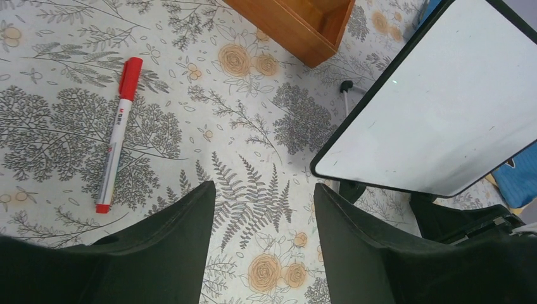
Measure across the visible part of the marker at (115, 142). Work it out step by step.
Physical size ≈ 13.9 cm
Opposite edges: (100, 212), (134, 57)
Size in the image = √((134 - 100)² + (212 - 57)²) = 159 px
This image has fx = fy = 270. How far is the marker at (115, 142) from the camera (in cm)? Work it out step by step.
Distance = focal length · physical size / size in the image = 270 · 13.9 / 159 = 23.6 cm
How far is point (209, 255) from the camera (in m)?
0.266
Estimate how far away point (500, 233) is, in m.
0.296
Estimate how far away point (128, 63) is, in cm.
24.5
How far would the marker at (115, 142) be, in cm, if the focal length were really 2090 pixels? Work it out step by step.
Distance = focal length · physical size / size in the image = 2090 · 13.9 / 159 = 182.7 cm
